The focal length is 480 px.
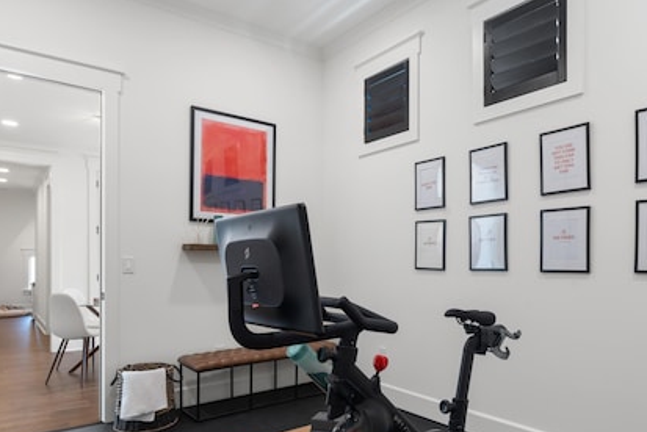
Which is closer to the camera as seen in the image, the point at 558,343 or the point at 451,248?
the point at 558,343

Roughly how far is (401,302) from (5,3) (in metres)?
3.44

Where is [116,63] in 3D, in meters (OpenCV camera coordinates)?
(-1.52, -1.12, 3.88)

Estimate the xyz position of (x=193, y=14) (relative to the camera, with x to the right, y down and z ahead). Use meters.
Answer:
(-1.05, -1.64, 4.24)

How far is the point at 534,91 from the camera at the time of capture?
2.92 m

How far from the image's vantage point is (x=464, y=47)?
11.3 ft

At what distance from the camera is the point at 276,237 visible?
1370mm

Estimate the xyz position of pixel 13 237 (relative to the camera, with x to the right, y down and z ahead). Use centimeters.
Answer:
(-732, 57, 1223)

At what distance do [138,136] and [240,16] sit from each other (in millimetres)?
1396

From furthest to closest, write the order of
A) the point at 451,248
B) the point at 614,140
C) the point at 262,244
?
1. the point at 451,248
2. the point at 614,140
3. the point at 262,244

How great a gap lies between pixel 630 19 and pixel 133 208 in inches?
139

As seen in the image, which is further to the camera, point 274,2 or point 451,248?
point 274,2

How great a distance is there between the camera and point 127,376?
3400 mm

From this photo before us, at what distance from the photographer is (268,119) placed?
4.57m

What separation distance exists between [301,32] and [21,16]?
2.13 meters

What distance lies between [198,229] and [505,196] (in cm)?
249

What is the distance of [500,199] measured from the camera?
10.1ft

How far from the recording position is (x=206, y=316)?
411 centimetres

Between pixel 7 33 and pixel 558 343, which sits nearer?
pixel 558 343

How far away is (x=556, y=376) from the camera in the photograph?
2.66 meters

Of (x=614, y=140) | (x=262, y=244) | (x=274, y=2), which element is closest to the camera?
(x=262, y=244)

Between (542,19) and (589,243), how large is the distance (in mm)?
1399

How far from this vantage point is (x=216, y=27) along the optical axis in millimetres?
4347
